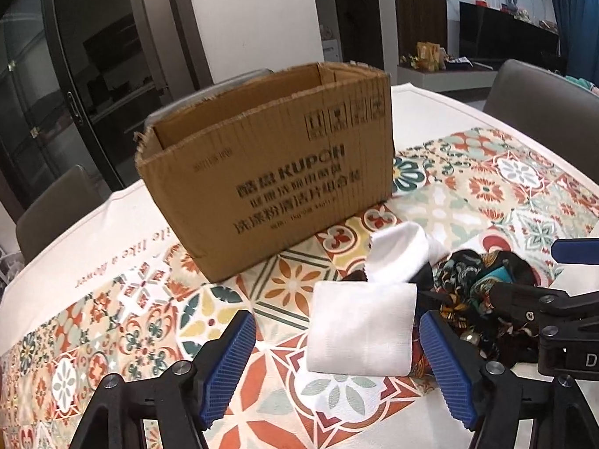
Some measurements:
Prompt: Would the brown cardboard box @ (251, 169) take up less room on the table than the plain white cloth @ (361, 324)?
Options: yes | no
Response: no

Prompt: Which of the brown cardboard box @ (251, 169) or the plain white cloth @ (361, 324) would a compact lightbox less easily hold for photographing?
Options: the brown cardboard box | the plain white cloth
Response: the brown cardboard box

